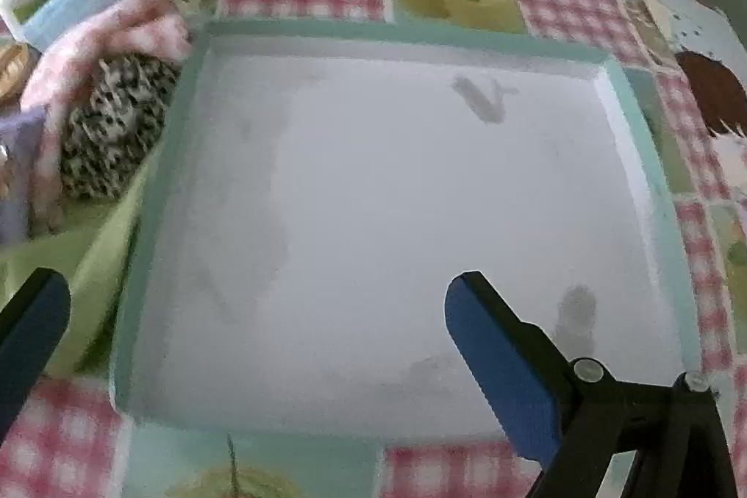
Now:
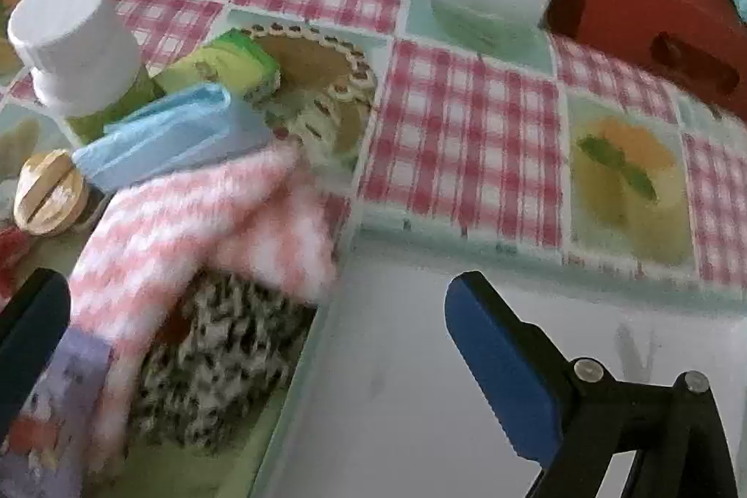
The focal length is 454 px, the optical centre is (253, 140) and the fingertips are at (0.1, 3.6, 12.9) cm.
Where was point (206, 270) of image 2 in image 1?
[105, 51]
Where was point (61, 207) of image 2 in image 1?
[14, 73]
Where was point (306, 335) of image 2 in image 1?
[175, 85]
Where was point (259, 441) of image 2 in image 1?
[151, 158]
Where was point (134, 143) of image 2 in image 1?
[57, 6]
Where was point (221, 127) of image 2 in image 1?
out of view
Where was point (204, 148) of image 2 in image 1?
out of view
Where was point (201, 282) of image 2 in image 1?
[102, 58]
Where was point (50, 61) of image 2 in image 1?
out of view
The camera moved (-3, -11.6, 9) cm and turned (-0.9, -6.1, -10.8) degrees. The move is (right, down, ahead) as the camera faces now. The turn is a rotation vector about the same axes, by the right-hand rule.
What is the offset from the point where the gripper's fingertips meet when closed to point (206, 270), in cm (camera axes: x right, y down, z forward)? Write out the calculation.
Same point in image 1: (105, 51)
Lens distortion: small
With the camera's turn undone = (105, 51) rotated by (0.9, 6.1, 10.8) degrees = (175, 25)
Disparity in y = 25 - 270 = -245 px
Pixels from centre = 25 - 140 = -115 px
Depth = (focal length * move down - pixels from centre * move ahead) / disparity = (454 * (-11.6) - (-115) * 9) / (-245) = (-5266.4 - (-1035)) / (-245) = -4231.4 / (-245) = 17.3 cm
Right of the camera = (x - centre x) * depth / focal length = (206 - 253) * 17.3 / 454 = -1.8 cm
Down from the camera = (y - centre y) * depth / focal length = (270 - 140) * 17.3 / 454 = 5.0 cm
From the fingertips = (right, down, depth) - fingertips = (-1.8, 5.0, 17.3) - (0.1, 3.6, 12.9) = (-1.9, 1.4, 4.4) cm
Between the fingers? no
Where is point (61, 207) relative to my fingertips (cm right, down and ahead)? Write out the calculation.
Same point in image 1: (14, 73)
Lens distortion: too large to triangulate
Estimated depth ~ 21.7 cm
Right of the camera ~ -9.9 cm
Down from the camera ~ 3.4 cm
From the fingertips = (right, down, depth) - fingertips = (-9.9, 3.4, 21.7) - (0.1, 3.6, 12.9) = (-10.0, -0.2, 8.8) cm
Between the fingers? no
